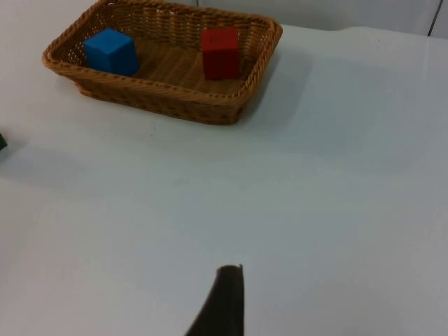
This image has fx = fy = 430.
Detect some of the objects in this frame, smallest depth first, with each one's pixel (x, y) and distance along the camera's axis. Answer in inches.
red cube: [219, 46], 22.5 in
blue cube: [110, 50], 22.6 in
brown wicker basket: [169, 80], 24.1 in

